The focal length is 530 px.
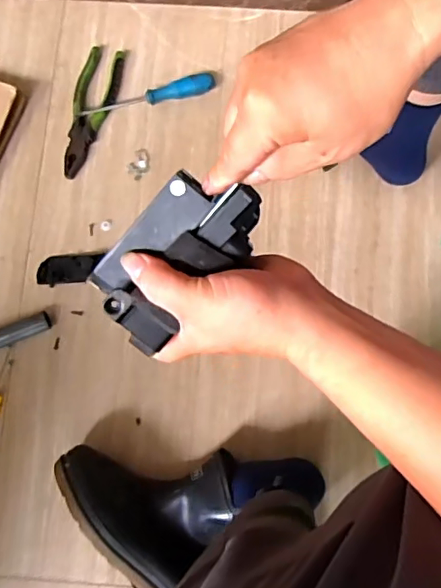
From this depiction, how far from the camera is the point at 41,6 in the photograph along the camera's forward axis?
79.0cm

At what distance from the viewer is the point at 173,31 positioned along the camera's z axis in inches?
30.66

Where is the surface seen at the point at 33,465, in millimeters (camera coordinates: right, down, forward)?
(-238, 218, 699)

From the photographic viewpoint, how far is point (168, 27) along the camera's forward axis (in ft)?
2.558

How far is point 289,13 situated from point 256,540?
737 mm

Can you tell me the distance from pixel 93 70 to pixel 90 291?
323 millimetres

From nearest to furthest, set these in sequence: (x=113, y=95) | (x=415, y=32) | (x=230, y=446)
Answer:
(x=415, y=32)
(x=230, y=446)
(x=113, y=95)

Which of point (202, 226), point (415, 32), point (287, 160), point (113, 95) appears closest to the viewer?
point (415, 32)

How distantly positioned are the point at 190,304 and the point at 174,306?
1.2 cm

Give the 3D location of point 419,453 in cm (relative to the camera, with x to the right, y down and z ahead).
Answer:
(10.7, 8.6, 28.5)

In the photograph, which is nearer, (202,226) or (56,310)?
(202,226)

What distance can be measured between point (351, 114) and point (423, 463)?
187mm

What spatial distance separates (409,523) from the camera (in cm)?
29.7

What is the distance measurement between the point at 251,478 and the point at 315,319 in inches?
13.70

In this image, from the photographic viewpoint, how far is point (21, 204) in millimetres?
753

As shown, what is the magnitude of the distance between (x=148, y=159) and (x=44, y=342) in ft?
0.950

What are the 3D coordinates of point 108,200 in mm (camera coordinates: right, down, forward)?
(-158, -133, 750)

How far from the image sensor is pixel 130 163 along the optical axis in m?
0.751

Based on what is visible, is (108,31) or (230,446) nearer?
(230,446)

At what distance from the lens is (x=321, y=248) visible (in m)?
0.717

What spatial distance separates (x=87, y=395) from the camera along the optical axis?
70.7cm

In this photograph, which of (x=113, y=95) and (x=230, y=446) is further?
(x=113, y=95)

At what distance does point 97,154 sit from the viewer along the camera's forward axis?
29.59 inches
